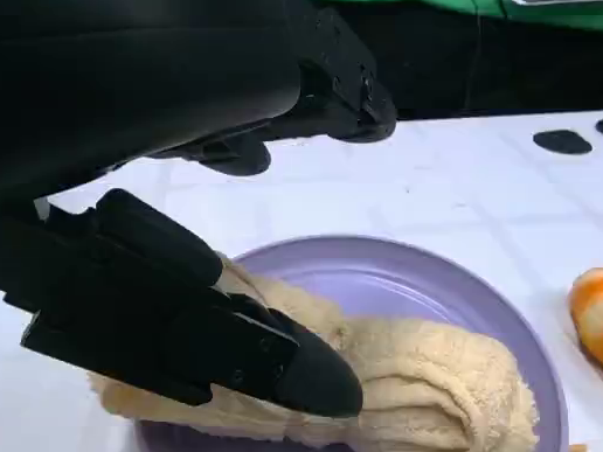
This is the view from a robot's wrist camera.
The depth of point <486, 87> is 75.6 centimeters.
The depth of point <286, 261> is 30.1 centimeters.
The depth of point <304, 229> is 36.2 centimeters.
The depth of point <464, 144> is 48.2 centimeters.
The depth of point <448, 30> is 70.4 centimeters.
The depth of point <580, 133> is 49.4 centimeters.
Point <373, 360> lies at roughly 17.9 centimeters from the camera.
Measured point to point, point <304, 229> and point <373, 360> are 19.1 centimeters apart.
